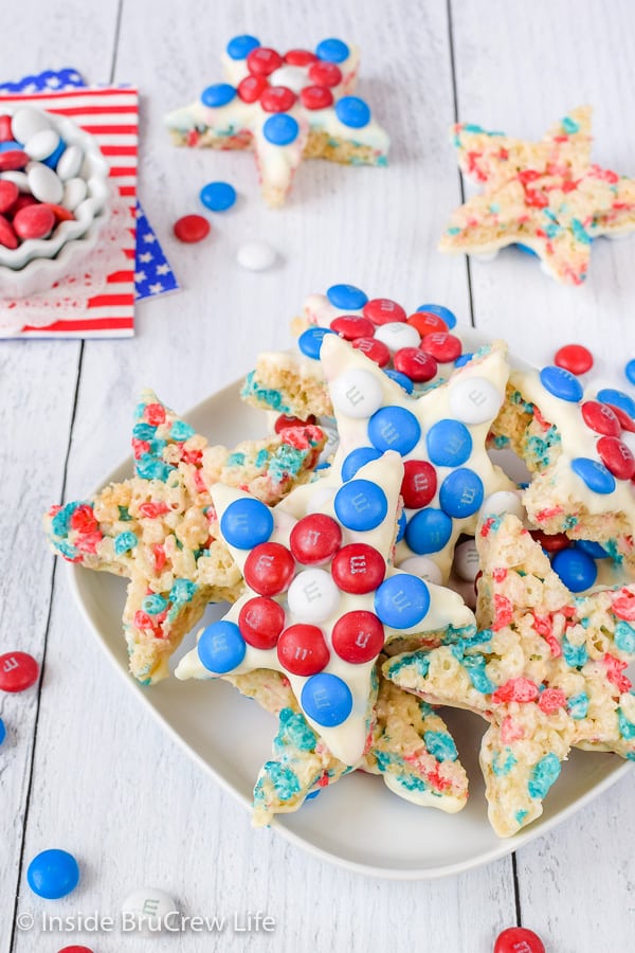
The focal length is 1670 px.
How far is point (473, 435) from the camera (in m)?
0.471
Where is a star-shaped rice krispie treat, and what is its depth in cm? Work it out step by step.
Pixel: (323, 599)
Opposite edges: (329, 750), (336, 487)
Span in pixels = sqrt((336 - 329)^2 + (750 - 487)^2) = 263 px
True span ≈ 6.9 cm
Distance = focal length * true span / span in pixels = 1670 * 6.9 / 263 = 43.8 cm
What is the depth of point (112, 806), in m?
0.493
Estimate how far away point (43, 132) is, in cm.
57.1
